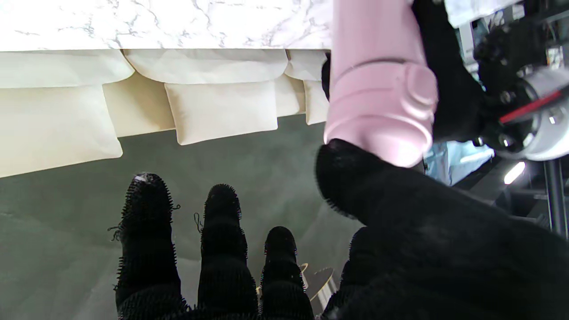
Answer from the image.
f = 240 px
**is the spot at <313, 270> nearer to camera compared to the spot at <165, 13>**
No.

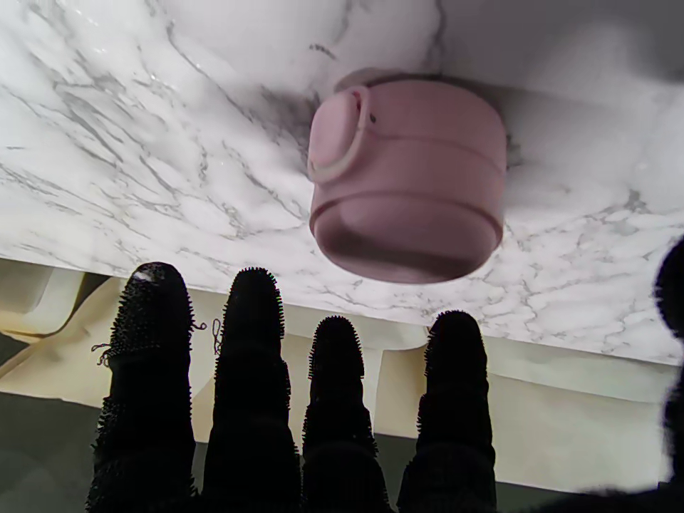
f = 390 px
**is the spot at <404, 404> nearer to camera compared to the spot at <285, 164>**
No.

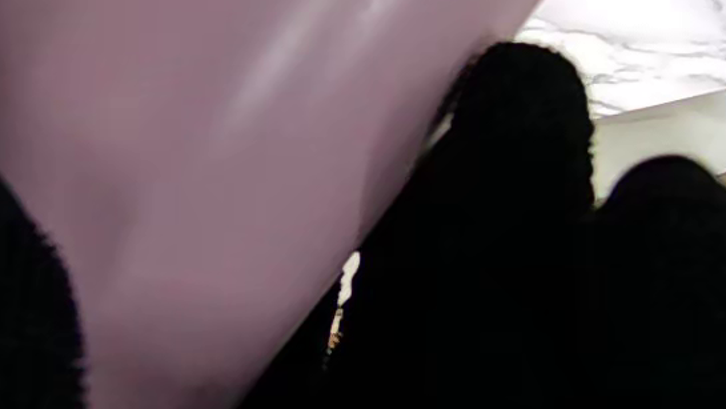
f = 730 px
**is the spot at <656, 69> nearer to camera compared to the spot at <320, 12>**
No.

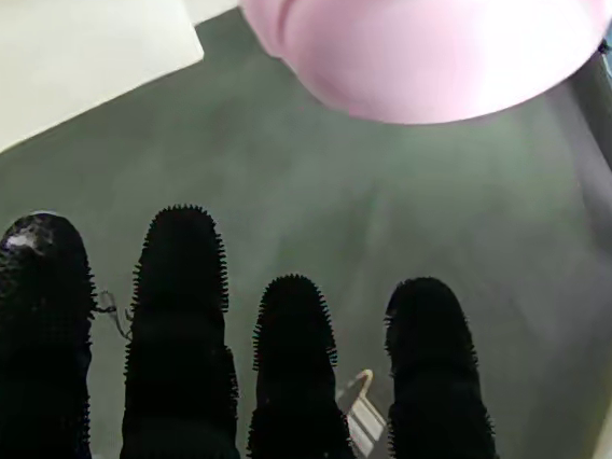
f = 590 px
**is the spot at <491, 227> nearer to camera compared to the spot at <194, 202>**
No.

